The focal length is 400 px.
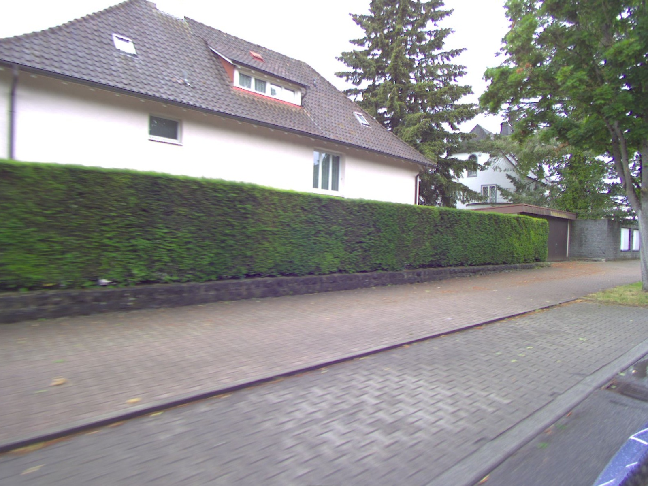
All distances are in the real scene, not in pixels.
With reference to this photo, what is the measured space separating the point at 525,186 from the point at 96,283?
2687 cm

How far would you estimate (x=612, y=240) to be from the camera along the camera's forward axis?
77.2ft

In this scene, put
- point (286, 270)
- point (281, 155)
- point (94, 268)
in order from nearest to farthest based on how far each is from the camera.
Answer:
1. point (94, 268)
2. point (286, 270)
3. point (281, 155)

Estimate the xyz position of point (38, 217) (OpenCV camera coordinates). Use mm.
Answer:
(-4021, -343, 5623)

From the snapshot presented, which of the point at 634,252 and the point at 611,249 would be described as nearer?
the point at 611,249

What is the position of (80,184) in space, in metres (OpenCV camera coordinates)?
(-3.62, -0.84, 5.94)

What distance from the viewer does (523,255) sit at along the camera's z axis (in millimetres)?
15786

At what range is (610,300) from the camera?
30.4 feet

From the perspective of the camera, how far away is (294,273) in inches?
345

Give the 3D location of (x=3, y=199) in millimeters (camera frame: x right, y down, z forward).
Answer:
(-4364, -564, 5423)

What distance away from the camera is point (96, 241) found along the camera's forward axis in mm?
6105

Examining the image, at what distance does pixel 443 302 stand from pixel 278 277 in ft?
10.9

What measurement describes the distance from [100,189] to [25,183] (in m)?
0.93

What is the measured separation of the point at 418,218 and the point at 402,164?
9.00m

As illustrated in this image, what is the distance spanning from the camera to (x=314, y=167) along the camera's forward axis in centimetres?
1673

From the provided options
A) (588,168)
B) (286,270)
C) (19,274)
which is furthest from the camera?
(588,168)

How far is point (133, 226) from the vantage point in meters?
6.48

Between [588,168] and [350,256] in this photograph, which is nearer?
[350,256]

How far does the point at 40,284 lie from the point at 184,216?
2.30 m

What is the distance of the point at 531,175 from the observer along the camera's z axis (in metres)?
31.5

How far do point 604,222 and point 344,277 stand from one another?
2129 cm

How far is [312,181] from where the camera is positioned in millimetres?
16068

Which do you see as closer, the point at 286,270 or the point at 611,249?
the point at 286,270
